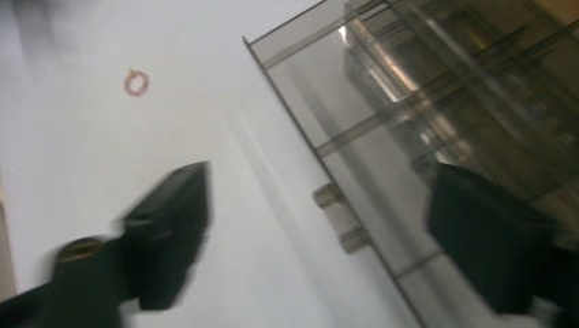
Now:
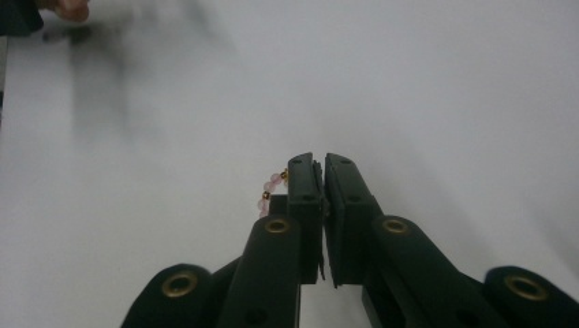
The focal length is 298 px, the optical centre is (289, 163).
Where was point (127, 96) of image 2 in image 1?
[53, 29]
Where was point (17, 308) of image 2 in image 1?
[14, 149]
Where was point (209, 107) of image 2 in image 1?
[105, 27]
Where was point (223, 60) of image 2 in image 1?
out of view
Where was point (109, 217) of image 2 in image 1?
[53, 101]
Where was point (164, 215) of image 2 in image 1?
[82, 95]
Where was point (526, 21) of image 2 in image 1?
out of view
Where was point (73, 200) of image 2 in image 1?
[31, 95]
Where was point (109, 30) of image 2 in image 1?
out of view
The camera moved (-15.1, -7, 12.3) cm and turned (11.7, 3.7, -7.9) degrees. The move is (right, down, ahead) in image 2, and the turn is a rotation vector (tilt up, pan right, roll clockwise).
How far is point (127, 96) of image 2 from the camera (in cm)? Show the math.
In image 1: (53, 29)
Lens distortion: small
Corrected for the turn = (53, 29) rotated by (-11.7, -3.7, 7.9) degrees = (57, 61)
Disparity in x = 57 - 127 = -70 px
Pixels from centre = 57 - 289 = -232 px
Depth = (focal length * move right - pixels from centre * move ahead) / disparity = (298 * (-15.1) - (-232) * 12.3) / (-70) = (-4499.8 - (-2853.6)) / (-70) = -1646.2 / (-70) = 23.5 cm
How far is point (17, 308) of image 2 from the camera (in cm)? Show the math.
In image 1: (14, 149)
Lens distortion: small
Corrected for the turn = (14, 149) rotated by (-11.7, -3.7, 7.9) degrees = (-23, 169)
Disparity in y = 169 - 308 = -139 px
Pixels from centre = 169 - 163 = 6 px
Depth = (focal length * move down - pixels from centre * move ahead) / disparity = (298 * (-7) - 6 * 12.3) / (-139) = (-2086 - 73.8) / (-139) = -2159.8 / (-139) = 15.5 cm
